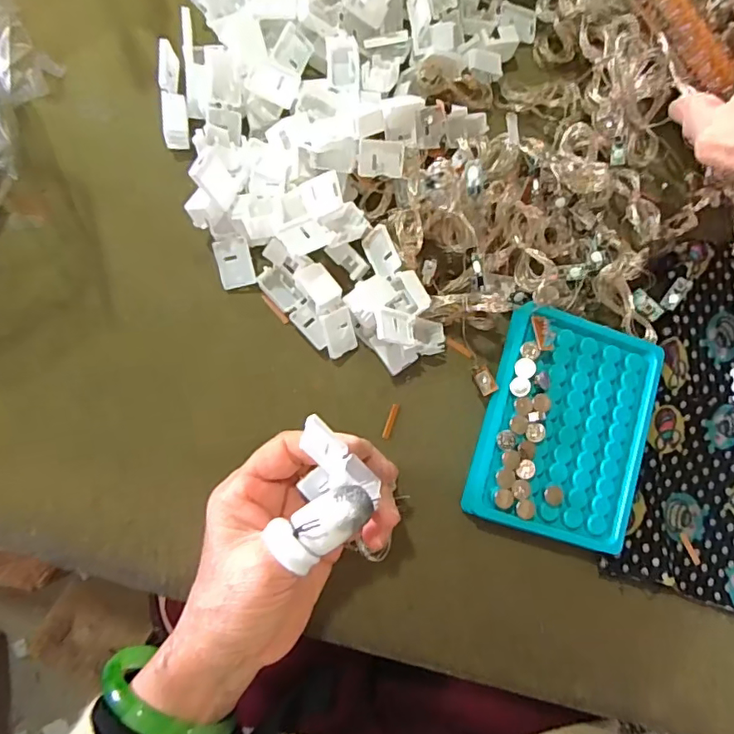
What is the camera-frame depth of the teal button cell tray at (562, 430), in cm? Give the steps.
Opposite edges: (596, 324), (537, 536)
Actual size across the view ≈ 13.4 cm
Size in pixels = √((596 − 537)² + (536 − 324)²) = 220 px
Focal length ≈ 530 px
Distance = focal length × actual size ÷ size in pixels = 530 × 13.4 ÷ 220 = 32.3 cm
